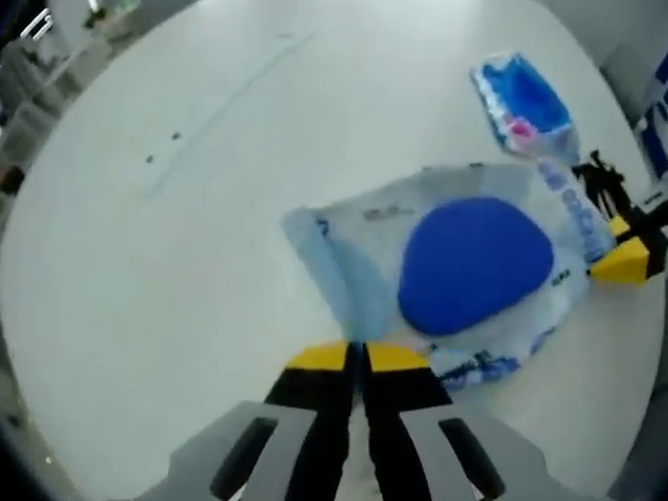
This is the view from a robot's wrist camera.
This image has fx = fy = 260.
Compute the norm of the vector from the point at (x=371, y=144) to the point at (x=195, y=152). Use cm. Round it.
15

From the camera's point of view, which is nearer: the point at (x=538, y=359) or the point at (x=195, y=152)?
point at (x=538, y=359)

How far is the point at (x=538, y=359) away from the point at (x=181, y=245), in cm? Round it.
26

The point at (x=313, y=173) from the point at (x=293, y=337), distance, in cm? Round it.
11

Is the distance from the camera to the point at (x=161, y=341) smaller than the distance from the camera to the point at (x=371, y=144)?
yes

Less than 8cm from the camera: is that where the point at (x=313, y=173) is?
no

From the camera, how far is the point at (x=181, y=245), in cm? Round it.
16

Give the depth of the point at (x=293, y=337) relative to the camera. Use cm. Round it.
14

